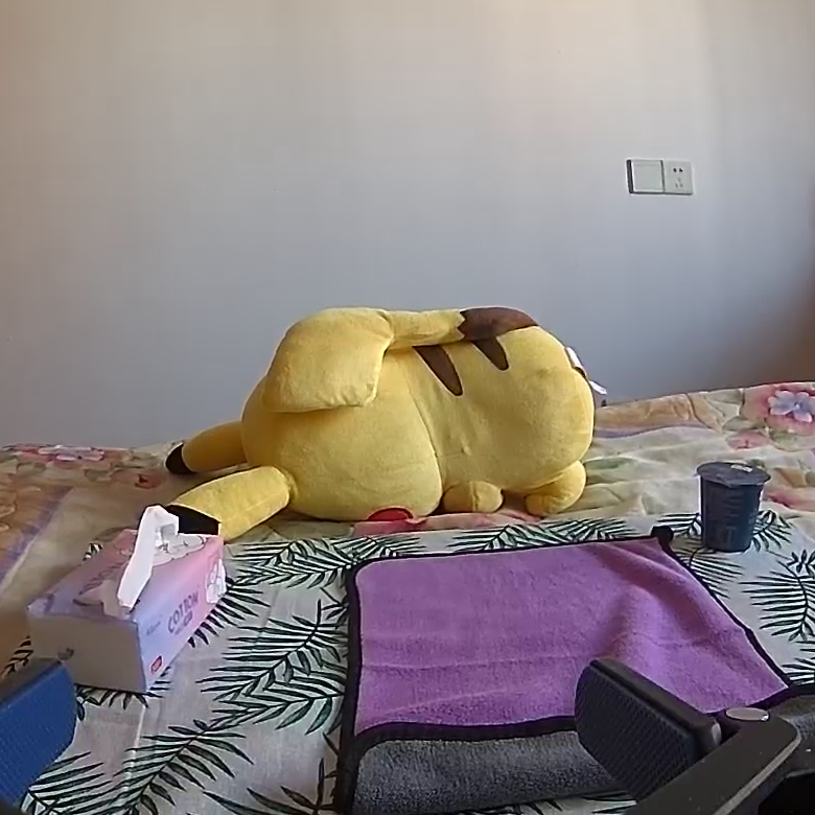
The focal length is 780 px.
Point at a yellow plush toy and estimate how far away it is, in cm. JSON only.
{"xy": [373, 410], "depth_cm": 76.5}
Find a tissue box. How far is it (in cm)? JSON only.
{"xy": [106, 650], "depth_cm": 46.3}
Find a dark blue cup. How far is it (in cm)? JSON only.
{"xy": [732, 485], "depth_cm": 58.7}
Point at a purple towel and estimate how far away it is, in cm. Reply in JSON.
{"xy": [471, 650], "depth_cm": 49.0}
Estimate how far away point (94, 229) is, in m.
1.686
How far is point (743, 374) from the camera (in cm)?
173.8
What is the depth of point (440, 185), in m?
1.640
